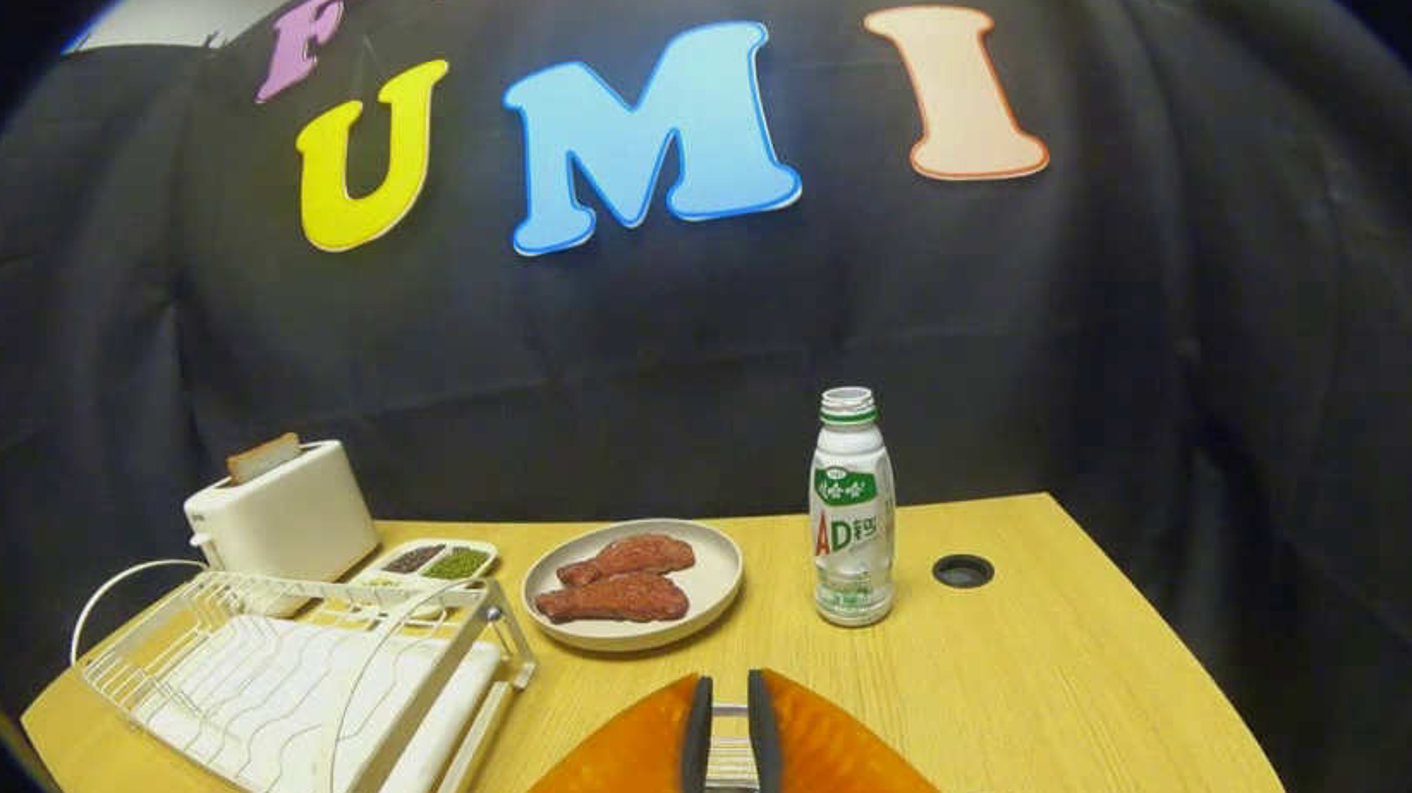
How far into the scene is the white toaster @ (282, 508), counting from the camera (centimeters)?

Approximately 45.1 cm.

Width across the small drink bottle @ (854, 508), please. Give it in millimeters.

The small drink bottle @ (854, 508): about 59 mm.

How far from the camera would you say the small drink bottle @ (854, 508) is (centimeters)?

Estimated at 36.6 cm.

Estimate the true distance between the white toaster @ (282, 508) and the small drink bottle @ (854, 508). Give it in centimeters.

Close to 56.5 cm.

